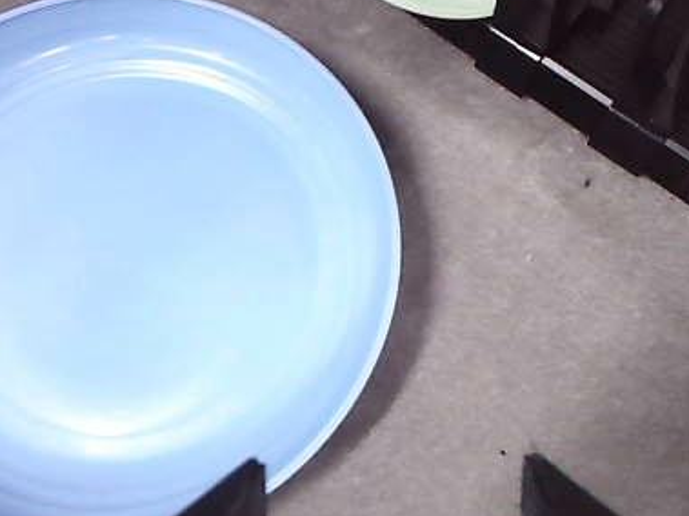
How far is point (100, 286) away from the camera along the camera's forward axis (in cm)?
30.0

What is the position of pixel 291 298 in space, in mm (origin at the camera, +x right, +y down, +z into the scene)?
(-19, 15, 295)

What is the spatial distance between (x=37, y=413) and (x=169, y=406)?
44 mm

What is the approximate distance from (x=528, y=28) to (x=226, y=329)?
0.157 metres

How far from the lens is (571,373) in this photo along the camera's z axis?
28.8 cm

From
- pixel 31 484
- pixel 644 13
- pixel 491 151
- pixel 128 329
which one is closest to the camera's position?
pixel 644 13

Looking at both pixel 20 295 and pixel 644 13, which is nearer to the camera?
pixel 644 13

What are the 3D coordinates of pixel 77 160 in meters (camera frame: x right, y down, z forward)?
(-0.099, -0.036, 0.315)

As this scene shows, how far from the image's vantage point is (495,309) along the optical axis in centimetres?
29.7

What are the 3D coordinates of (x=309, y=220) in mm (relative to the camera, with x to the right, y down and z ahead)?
(-13, -14, 302)

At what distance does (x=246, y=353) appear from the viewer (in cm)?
29.0

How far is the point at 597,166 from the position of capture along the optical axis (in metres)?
0.312

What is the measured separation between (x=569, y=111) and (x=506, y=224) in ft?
0.165

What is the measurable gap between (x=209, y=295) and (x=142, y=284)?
0.025 metres

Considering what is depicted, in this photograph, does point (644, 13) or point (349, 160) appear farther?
point (349, 160)

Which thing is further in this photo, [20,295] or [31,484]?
[20,295]

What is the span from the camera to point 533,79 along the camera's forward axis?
1.027ft

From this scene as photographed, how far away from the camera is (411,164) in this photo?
31.6cm

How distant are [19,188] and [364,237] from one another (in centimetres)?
13.0

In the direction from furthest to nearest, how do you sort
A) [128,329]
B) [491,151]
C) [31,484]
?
[491,151]
[128,329]
[31,484]

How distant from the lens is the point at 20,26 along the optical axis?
1.012 ft

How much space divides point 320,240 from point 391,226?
3.4cm

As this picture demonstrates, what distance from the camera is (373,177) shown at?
28.5cm
